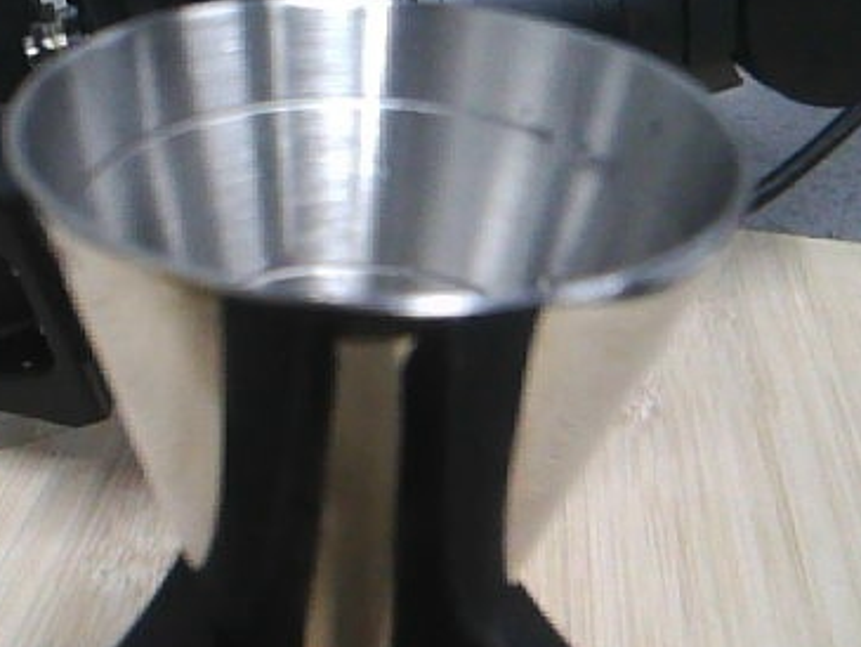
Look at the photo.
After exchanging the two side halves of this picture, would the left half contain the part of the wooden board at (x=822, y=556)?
yes
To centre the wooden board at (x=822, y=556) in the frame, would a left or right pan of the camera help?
right
